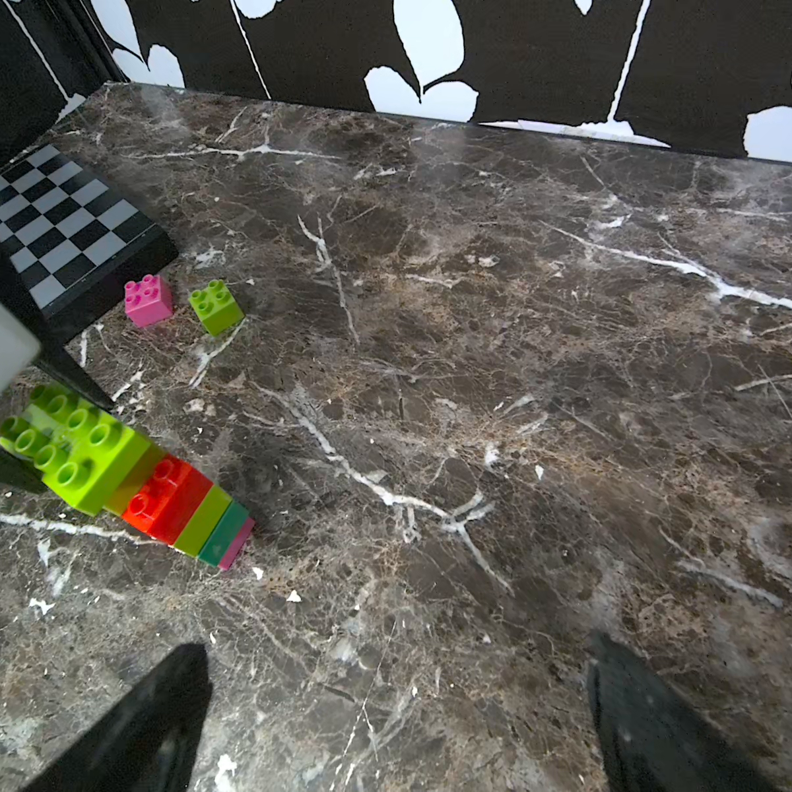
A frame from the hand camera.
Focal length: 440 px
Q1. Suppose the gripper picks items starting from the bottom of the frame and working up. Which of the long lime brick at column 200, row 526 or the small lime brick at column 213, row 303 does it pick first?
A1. The long lime brick

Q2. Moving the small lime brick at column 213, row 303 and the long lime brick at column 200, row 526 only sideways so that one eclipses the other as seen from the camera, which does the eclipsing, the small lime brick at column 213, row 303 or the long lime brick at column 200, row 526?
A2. The long lime brick

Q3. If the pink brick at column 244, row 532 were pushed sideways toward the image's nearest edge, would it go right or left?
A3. Left

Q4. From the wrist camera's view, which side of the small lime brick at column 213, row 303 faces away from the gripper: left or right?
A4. Left

